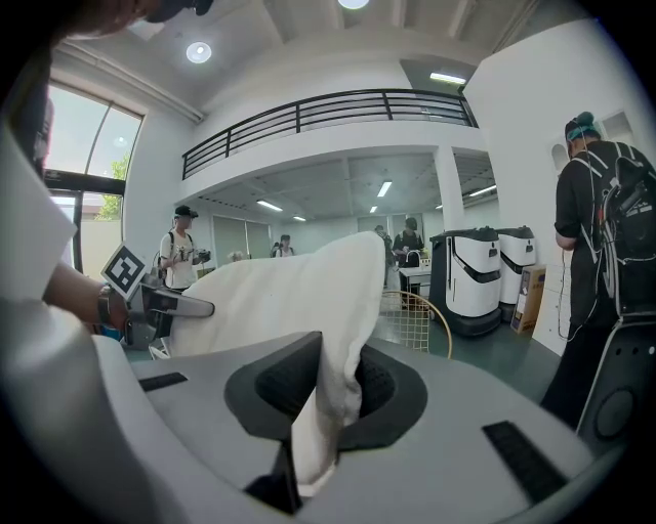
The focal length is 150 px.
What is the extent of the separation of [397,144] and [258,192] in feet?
11.515

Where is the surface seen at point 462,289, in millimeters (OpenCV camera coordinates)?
(1284, 304, 1220)

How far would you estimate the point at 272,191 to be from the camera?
3778 mm

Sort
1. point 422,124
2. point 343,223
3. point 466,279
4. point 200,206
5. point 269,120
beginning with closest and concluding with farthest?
point 466,279, point 422,124, point 269,120, point 200,206, point 343,223

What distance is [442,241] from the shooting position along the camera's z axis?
1475mm

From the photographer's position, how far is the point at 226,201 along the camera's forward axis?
4008 millimetres

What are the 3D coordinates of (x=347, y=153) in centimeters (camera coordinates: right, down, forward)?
(26.3, -154.1, 201.7)

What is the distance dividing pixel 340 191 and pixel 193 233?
14.021 feet

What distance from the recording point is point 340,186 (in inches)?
156.64

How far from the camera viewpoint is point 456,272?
1.291m

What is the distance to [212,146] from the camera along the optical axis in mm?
2473

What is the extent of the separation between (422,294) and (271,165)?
128.69 inches

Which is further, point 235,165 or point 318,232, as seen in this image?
point 318,232

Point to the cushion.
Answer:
(326, 378)

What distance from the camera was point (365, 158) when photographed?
255.8 centimetres

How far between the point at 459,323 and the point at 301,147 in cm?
296.8

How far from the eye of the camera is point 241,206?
4.790m

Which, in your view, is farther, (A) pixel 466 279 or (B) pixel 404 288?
(B) pixel 404 288
